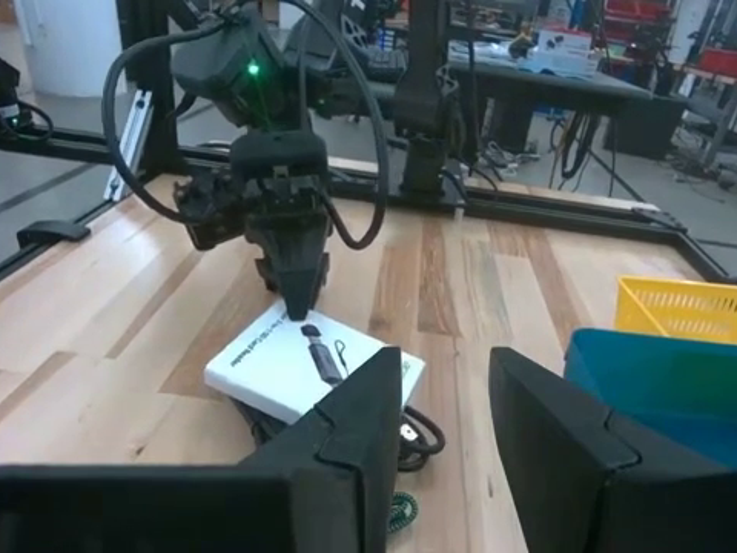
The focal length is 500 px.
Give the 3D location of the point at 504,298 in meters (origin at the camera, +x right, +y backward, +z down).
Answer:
(0.140, -0.508, 0.023)

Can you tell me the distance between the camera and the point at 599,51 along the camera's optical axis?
1155 mm

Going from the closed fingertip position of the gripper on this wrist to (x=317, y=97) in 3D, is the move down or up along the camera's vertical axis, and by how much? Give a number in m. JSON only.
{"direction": "up", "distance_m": 0.169}

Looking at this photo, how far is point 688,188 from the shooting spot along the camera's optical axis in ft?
12.936

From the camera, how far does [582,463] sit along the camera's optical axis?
63 millimetres

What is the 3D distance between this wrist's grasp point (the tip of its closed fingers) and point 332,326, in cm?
25.5

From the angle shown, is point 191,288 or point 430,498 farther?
point 191,288

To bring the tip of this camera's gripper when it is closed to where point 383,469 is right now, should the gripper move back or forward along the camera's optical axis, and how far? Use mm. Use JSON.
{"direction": "back", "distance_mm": 32}

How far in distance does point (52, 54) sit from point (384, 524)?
4.481 m

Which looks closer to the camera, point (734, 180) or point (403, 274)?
point (403, 274)

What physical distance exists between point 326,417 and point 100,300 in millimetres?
428

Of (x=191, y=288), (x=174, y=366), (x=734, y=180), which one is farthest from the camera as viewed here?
(x=734, y=180)

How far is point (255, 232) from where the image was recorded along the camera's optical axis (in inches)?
14.36

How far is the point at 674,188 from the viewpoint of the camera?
3.905 metres

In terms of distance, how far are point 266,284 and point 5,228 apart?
2293 mm

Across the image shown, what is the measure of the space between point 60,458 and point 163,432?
5.5 centimetres

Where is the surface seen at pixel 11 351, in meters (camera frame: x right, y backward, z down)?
(-0.257, -0.374, 0.054)

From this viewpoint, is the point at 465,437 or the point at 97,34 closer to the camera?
the point at 465,437

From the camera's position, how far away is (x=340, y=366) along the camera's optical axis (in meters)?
0.325

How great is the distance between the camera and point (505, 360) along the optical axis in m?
0.096

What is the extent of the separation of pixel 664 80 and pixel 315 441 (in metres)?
5.116

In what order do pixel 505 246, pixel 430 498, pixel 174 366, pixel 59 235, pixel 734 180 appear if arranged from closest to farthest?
pixel 430 498
pixel 174 366
pixel 59 235
pixel 505 246
pixel 734 180

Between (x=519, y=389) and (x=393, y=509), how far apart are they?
221 mm

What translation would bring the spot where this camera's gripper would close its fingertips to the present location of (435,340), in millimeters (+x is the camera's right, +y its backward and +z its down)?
(42, -328, 36)

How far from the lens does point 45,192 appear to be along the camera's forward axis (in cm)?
256.2

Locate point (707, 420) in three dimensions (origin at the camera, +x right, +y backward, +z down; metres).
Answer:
(0.265, -0.371, 0.112)

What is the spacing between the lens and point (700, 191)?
12.772 ft
